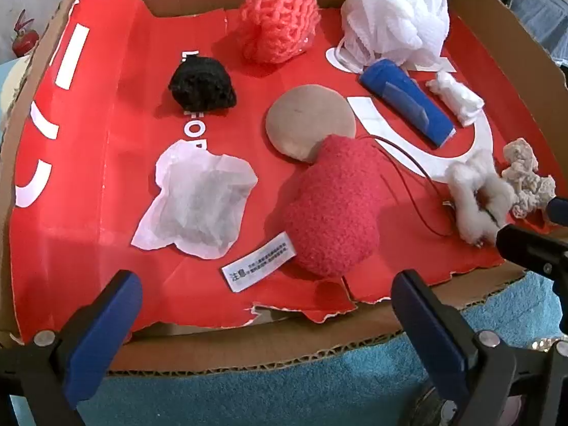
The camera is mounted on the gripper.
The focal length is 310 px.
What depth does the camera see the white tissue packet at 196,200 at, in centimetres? 15.0 centimetres.
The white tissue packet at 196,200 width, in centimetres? I'd estimate 4.3 centimetres.
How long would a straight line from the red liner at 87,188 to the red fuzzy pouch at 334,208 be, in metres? It comes to 0.121 metres.
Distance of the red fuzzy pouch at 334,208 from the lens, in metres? About 0.133 metres.
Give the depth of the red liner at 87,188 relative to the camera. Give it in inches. The depth is 5.5 inches.
